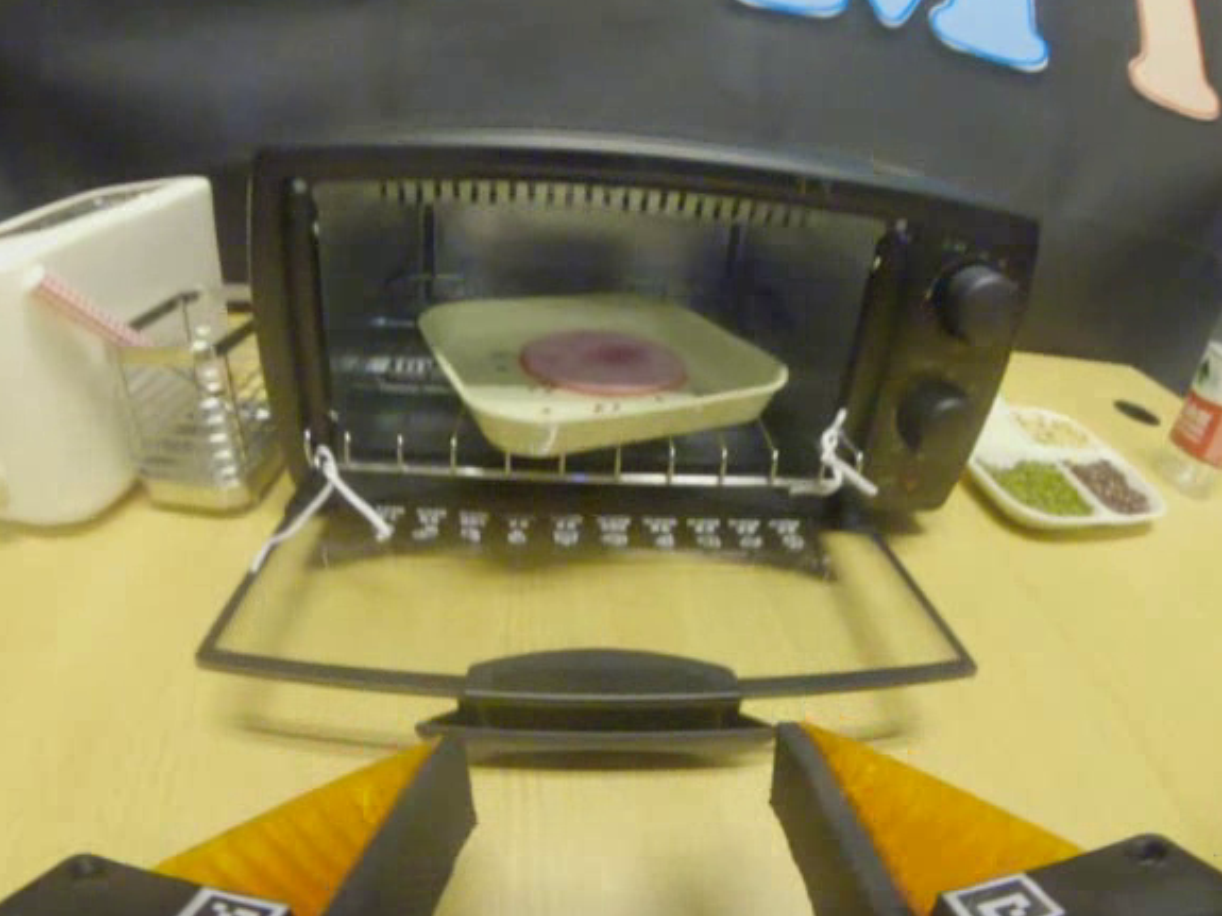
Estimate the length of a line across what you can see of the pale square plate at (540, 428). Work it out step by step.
Actual span ~ 15.7 cm
Opposite edges: (449, 380), (783, 366)
Span in pixels = sqrt((783 - 449)**2 + (380 - 366)**2) = 334 px
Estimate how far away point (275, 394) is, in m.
0.30
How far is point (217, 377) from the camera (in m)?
0.30
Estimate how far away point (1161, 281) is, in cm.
61.7
